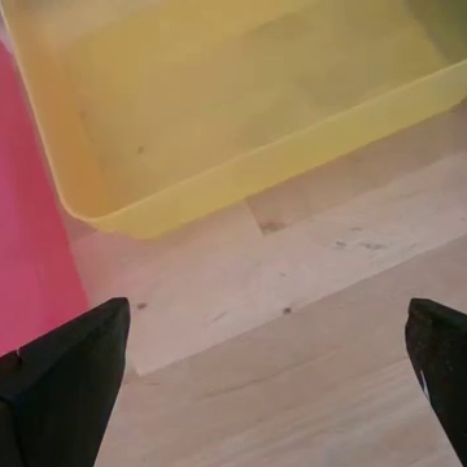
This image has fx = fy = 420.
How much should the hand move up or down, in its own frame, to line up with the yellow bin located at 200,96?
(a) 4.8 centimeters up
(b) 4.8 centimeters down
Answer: (a) 4.8 centimeters up
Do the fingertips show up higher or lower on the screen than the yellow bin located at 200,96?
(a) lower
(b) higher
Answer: (a) lower
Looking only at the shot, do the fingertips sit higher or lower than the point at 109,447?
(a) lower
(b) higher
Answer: (b) higher
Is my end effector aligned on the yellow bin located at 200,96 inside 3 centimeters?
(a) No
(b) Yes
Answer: (a) No
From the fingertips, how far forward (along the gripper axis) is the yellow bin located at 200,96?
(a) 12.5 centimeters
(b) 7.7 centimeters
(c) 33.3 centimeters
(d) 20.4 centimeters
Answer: (d) 20.4 centimeters
